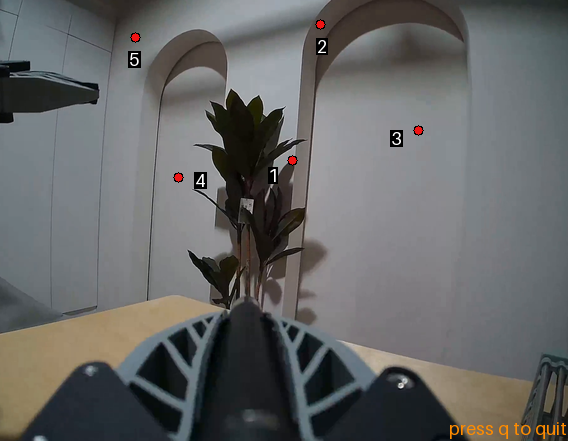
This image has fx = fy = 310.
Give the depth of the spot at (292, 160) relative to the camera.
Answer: 1.62 metres
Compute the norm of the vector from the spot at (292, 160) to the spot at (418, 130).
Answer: 0.64 metres
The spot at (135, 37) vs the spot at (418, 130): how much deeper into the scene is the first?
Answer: 0.69 metres
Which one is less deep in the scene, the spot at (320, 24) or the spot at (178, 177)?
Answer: the spot at (320, 24)
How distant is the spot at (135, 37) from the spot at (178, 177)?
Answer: 1.22 metres
